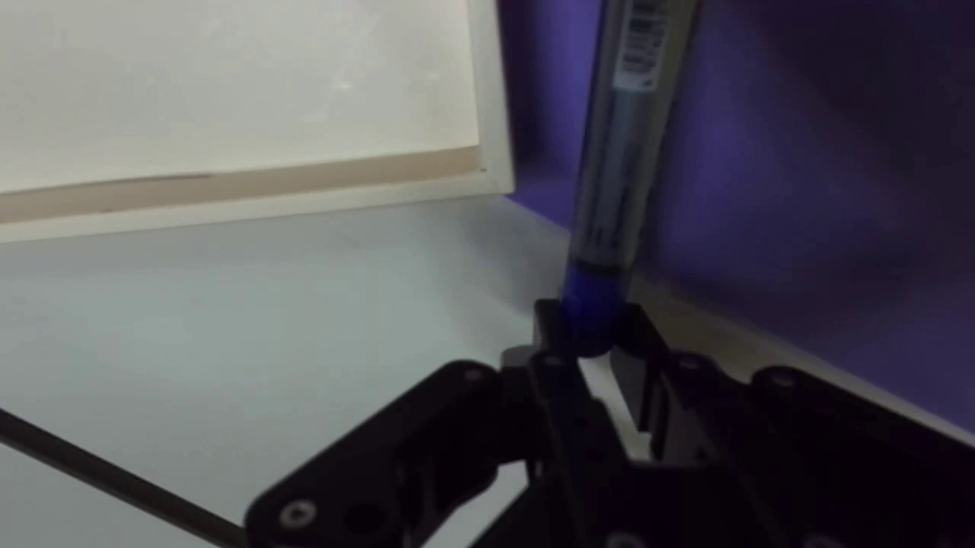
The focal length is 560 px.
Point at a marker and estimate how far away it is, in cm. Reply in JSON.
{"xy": [644, 25], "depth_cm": 10.8}
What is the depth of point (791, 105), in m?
0.150
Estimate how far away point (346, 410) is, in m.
0.213
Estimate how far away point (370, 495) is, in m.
0.087
